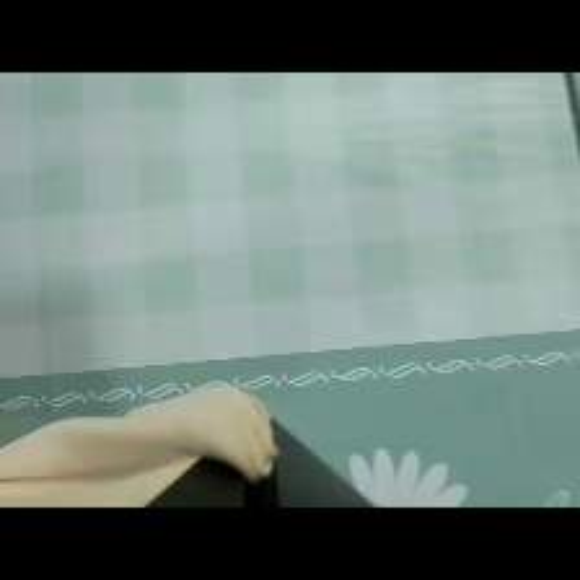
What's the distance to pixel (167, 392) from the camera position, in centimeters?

45.4

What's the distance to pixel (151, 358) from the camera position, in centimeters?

45.6

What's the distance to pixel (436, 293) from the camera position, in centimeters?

46.7

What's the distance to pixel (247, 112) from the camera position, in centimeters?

49.1

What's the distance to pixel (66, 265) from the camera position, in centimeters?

46.8

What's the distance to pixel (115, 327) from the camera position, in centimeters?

46.0

